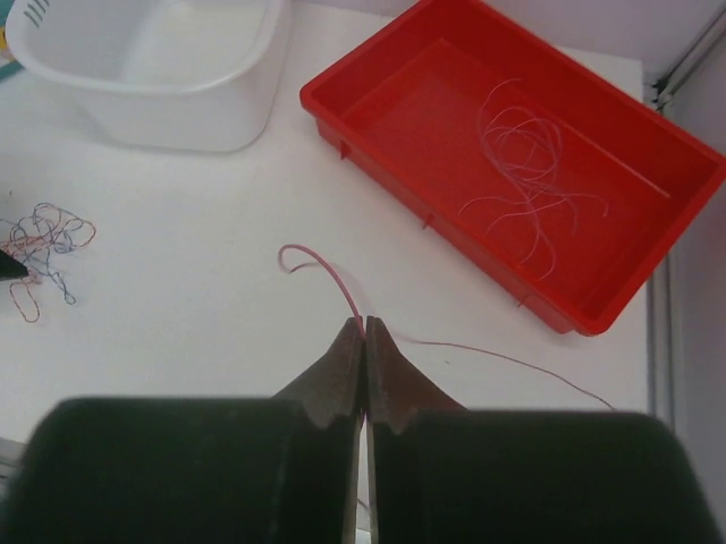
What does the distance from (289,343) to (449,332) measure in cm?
18.4

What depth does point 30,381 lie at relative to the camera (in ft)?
1.58

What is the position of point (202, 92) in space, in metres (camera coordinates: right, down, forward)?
(-0.173, -0.189, 0.462)

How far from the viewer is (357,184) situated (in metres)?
0.59

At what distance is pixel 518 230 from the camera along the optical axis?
0.56 meters

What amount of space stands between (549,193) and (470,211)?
112 mm

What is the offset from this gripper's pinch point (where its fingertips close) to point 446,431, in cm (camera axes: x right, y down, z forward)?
(0.7, -0.6, -11.7)

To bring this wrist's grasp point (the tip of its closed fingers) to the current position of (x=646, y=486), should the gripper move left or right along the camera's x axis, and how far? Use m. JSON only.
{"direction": "right", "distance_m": 0.021}

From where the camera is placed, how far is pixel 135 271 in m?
0.53

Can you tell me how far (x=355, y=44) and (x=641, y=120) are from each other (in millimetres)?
417

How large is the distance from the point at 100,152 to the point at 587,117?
26.02 inches

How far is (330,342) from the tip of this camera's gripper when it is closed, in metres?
0.36

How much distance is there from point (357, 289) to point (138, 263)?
0.884ft

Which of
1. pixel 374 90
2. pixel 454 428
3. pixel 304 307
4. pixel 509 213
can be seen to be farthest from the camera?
pixel 374 90

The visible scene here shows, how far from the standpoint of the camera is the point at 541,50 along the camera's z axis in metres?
0.59

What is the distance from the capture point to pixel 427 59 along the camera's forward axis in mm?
668

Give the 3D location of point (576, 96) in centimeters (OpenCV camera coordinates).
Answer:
(27.8, -23.5, 59.2)

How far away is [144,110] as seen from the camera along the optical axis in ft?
1.64

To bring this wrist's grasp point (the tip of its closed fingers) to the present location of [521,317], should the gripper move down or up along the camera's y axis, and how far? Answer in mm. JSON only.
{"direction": "down", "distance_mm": 35}

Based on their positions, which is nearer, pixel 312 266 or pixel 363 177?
pixel 312 266

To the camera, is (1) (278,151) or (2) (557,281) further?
(1) (278,151)

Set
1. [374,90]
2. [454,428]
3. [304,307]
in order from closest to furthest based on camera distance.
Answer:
[454,428], [304,307], [374,90]

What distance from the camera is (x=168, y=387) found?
485mm

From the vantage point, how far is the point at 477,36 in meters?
0.64

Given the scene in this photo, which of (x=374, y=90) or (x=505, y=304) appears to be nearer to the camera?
(x=505, y=304)

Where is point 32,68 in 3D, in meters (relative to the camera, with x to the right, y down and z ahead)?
(-0.354, -0.214, 0.462)

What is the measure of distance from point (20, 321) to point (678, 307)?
0.81 meters
